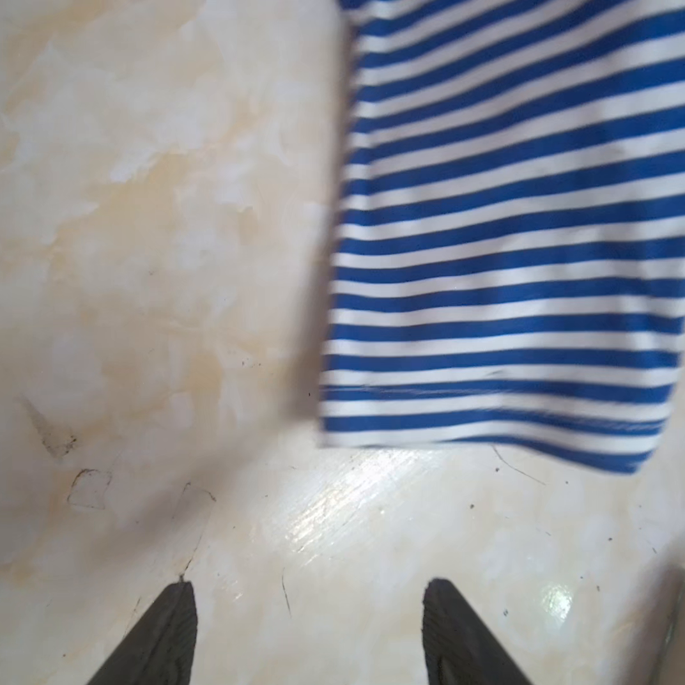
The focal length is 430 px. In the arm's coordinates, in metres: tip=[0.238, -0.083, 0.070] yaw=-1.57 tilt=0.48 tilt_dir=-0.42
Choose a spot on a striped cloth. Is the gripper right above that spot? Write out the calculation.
Striped cloth: pixel (538, 118)
Where the gripper would land: (266, 515)
Error right in the picture ≈ 0.078 m
Error up in the picture ≈ 0.121 m
Picture right, in the arm's axes = (cos(yaw), sin(yaw)) = (cos(-1.57), sin(-1.57)) = (0.001, -1.000)
Picture up, in the arm's axes = (-sin(yaw), cos(yaw)) = (1.000, 0.001)
Move = error right × picture right + error up × picture up = 0.078 × (0.001, -1.000) + 0.121 × (1.000, 0.001) = (0.121, -0.078) m
Target = tip + move = (0.238, -0.083) + (0.121, -0.078) = (0.359, -0.161) m
Length of the move = √(0.121² + (-0.078)²) = 0.144 m
Lined up (within 0.02 m)? 0.144 ≥ 0.02, so no
